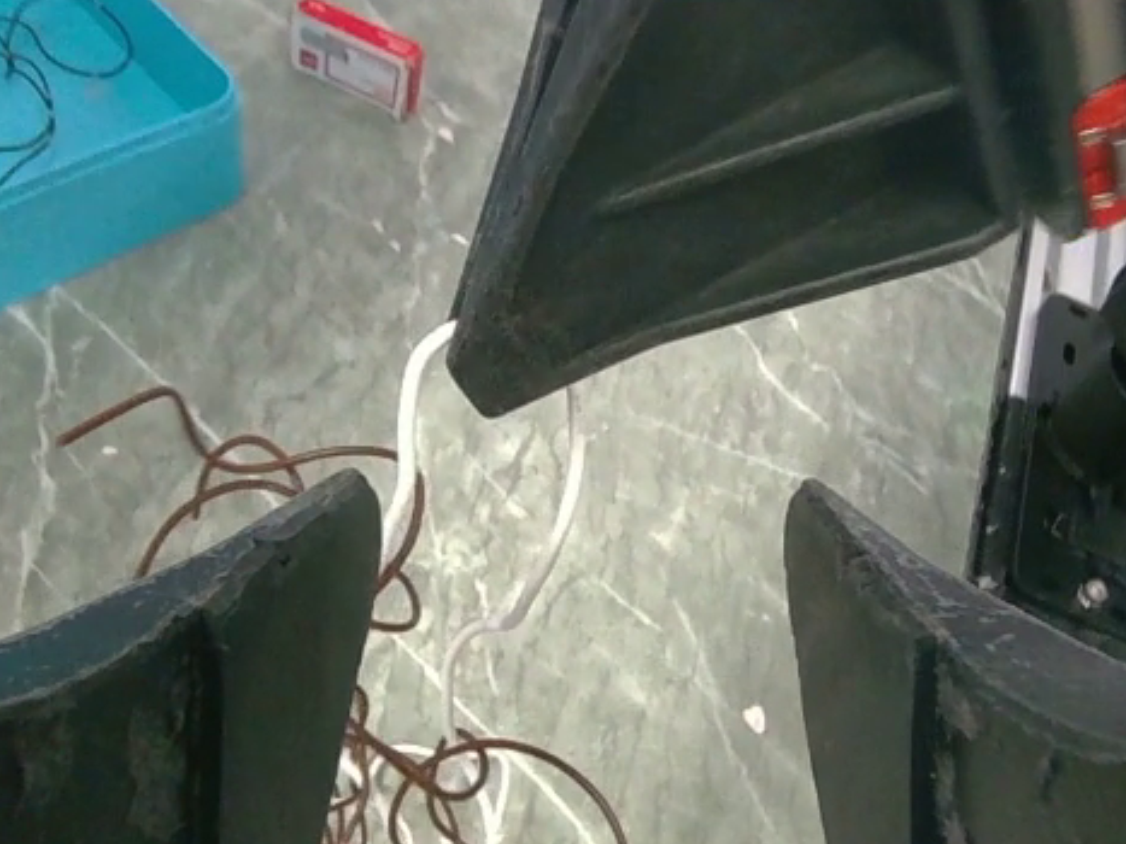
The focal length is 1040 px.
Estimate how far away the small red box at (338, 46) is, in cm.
53.1
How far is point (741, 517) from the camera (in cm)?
45.7
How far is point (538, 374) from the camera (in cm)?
15.0
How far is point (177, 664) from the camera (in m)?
0.083
